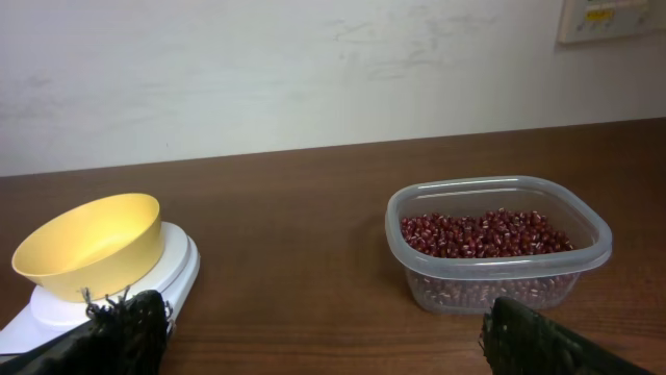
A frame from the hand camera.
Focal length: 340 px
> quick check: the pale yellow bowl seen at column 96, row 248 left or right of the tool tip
Left.
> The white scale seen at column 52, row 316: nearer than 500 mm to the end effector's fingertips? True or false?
True.
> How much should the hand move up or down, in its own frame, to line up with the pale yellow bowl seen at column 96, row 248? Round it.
Down 5 in.
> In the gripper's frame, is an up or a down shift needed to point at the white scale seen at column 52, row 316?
Down.
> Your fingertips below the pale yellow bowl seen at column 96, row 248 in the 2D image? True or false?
True.
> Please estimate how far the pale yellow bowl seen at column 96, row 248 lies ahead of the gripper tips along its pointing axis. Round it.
9 in.
